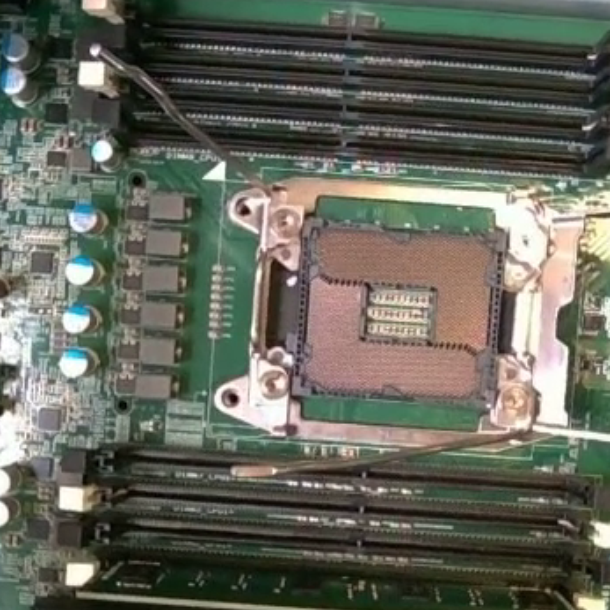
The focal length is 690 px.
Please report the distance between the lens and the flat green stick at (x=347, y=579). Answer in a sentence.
From the viewpoint of this photo, the flat green stick at (x=347, y=579) is 20.0 centimeters away.
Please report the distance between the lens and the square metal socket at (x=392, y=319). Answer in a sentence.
From the viewpoint of this photo, the square metal socket at (x=392, y=319) is 20.4 centimeters away.
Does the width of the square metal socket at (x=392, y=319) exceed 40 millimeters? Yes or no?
yes
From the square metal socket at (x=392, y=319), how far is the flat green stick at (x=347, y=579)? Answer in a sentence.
From the square metal socket at (x=392, y=319) to the flat green stick at (x=347, y=579) it is 7.7 centimeters.
